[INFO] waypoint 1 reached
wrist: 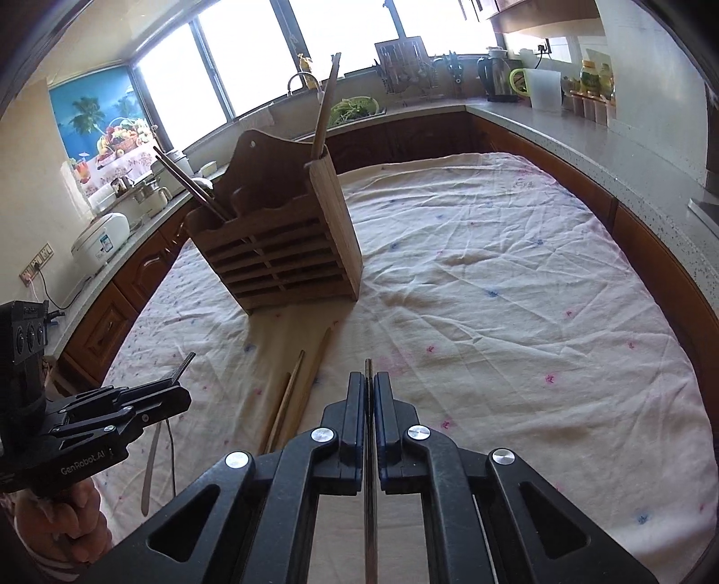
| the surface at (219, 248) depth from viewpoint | 24.3 centimetres |
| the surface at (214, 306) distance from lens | 34.7 centimetres |
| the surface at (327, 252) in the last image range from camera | 24.0 centimetres |
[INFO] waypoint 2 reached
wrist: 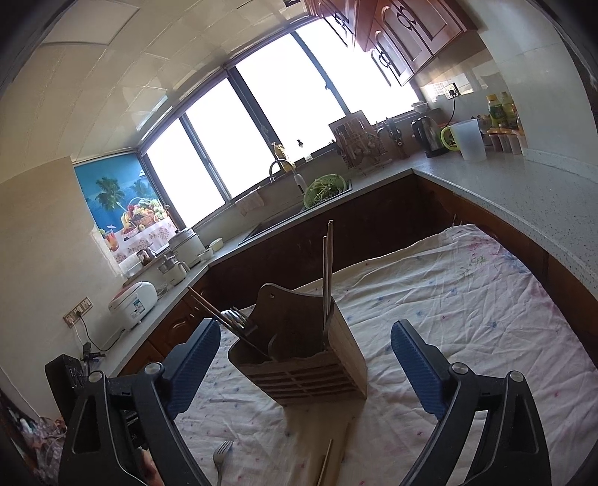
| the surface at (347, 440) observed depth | 21.7 centimetres |
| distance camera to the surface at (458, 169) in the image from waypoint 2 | 66.9 centimetres |
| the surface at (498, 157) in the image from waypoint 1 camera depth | 41.7 centimetres |
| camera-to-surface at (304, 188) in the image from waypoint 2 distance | 159.9 centimetres |
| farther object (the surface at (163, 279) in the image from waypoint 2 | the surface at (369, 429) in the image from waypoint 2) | the surface at (163, 279) in the image from waypoint 2 |
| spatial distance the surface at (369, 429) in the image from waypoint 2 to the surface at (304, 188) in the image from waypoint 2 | 154.9 centimetres |
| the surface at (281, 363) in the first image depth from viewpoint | 24.3 centimetres |
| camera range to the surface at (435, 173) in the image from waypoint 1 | 43.3 centimetres |
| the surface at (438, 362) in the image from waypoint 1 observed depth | 20.1 centimetres |
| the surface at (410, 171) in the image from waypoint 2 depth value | 103.2 centimetres |
